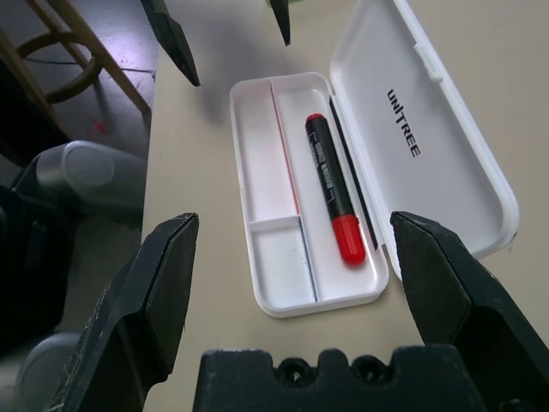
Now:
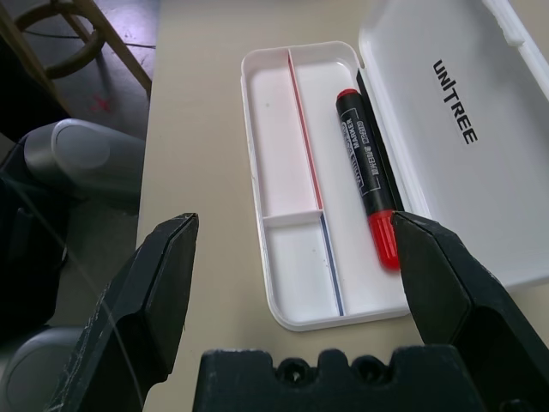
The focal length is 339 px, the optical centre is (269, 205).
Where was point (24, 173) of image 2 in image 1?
[36, 190]
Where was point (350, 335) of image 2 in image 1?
[324, 319]
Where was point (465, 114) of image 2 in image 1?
[411, 133]
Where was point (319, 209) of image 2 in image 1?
[297, 215]
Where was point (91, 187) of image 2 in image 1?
[94, 203]
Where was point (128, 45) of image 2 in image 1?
[124, 70]
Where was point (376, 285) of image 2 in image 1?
[345, 277]
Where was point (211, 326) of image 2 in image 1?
[206, 315]
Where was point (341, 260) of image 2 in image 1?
[316, 257]
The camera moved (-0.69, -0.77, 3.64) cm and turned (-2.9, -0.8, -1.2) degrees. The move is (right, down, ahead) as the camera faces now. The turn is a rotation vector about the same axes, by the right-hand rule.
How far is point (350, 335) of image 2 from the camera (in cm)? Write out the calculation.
Same point in image 1: (324, 319)
Lens distortion: small
Without the rotation = (324, 319) rotated by (2.9, 0.8, 1.2) degrees = (326, 302)
Shift in y = 302 − 335 = -33 px
Pixels from centre = 302 − 205 = 97 px
Depth = (focal length × move down − pixels from centre × move ahead) ÷ shift = (339 × (-0.77) − 97 × 3.64) ÷ (-33) = (-261.03 − 353.08) ÷ (-33) = -614.11 ÷ (-33) = 18.6 cm
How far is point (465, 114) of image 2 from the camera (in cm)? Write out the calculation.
Same point in image 1: (411, 133)
Lens distortion: small
Without the rotation = (411, 133) rotated by (2.9, 0.8, 1.2) degrees = (420, 117)
Shift in x = 420 − 465 = -45 px
Pixels from centre = 420 − 269 = 151 px
Depth = (focal length × move right − pixels from centre × move ahead) ÷ shift = (339 × (-0.69) − 151 × 3.64) ÷ (-45) = (-233.91 − 549.64) ÷ (-45) = -783.55 ÷ (-45) = 17.4 cm
